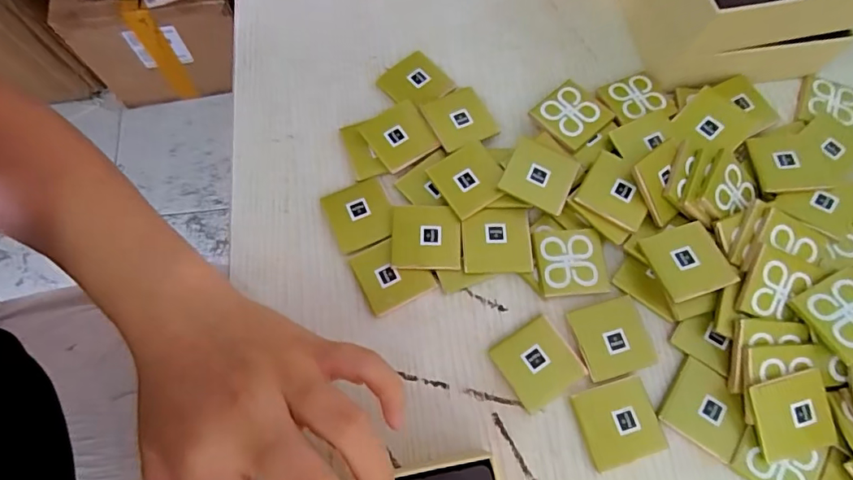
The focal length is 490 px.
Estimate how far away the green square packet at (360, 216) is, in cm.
26.8
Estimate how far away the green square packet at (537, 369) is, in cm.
24.2
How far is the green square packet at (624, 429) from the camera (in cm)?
23.2
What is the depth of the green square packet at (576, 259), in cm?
25.6
